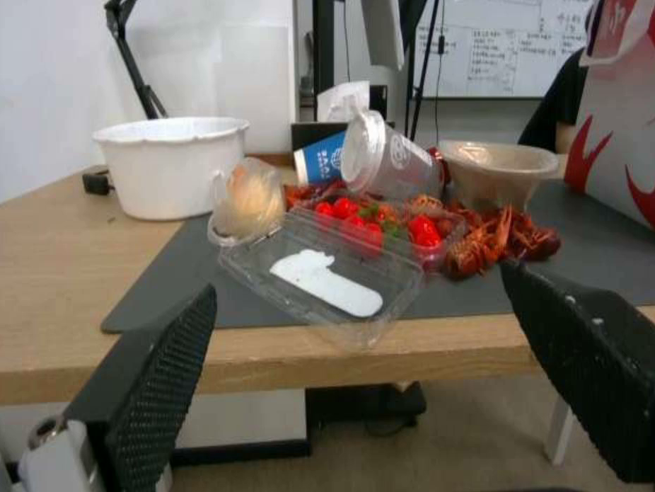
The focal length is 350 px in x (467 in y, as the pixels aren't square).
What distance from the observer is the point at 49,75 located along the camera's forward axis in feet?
2.513

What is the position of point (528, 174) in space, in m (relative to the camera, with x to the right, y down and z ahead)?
(0.227, -0.060, 0.386)

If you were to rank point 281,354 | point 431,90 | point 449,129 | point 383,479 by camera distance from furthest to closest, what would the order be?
point 449,129 > point 431,90 > point 383,479 > point 281,354

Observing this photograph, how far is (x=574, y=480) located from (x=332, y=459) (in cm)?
74.1

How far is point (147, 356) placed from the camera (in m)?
0.079

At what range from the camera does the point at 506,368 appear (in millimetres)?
254

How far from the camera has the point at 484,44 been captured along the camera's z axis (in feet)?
8.259

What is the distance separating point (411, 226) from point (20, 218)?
56.7 cm

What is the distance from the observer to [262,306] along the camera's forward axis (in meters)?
0.298

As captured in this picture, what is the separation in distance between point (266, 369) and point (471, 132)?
311.0cm

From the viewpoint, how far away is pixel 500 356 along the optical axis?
25.1cm

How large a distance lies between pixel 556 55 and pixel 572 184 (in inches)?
102.10

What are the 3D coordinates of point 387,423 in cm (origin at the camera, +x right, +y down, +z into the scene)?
(21.6, 47.3, 120.4)

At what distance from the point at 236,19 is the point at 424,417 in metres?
1.110

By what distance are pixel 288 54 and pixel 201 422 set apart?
83.3 centimetres

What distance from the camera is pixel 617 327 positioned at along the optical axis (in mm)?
75

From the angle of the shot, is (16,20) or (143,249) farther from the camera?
(16,20)

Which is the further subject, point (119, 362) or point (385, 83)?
point (385, 83)

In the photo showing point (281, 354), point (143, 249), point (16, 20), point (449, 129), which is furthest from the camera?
point (449, 129)

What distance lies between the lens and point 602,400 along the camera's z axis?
7.3cm

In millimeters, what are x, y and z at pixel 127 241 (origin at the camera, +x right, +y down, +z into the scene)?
(-251, -4, 430)

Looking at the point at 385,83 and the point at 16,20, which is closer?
the point at 16,20

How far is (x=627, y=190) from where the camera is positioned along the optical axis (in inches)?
18.45
